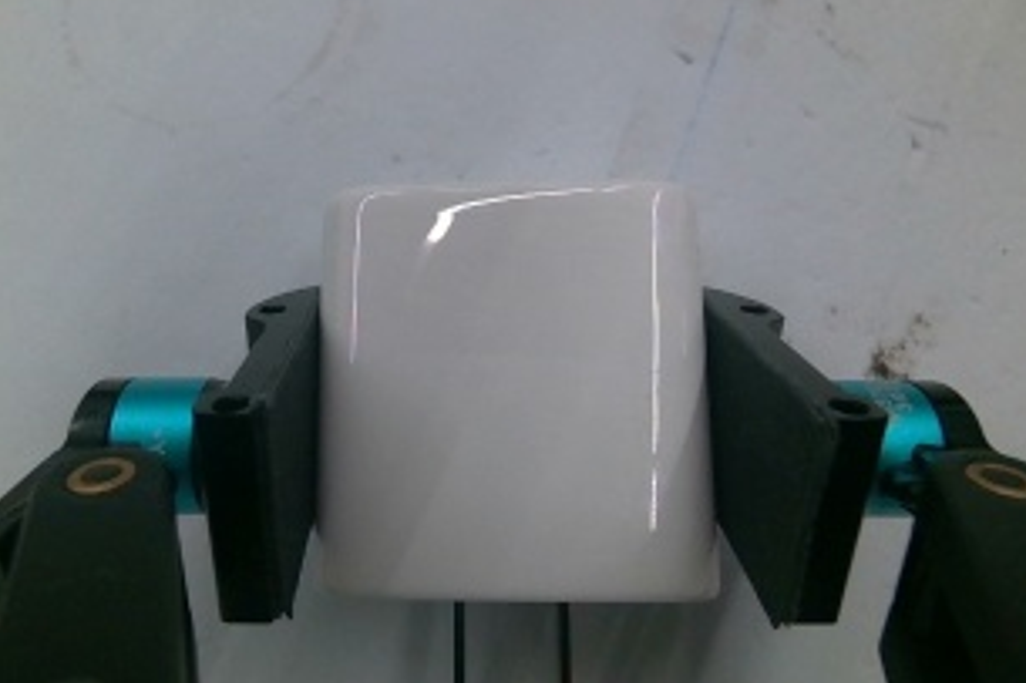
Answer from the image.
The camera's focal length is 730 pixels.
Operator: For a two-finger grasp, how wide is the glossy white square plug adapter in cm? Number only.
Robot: 4.1
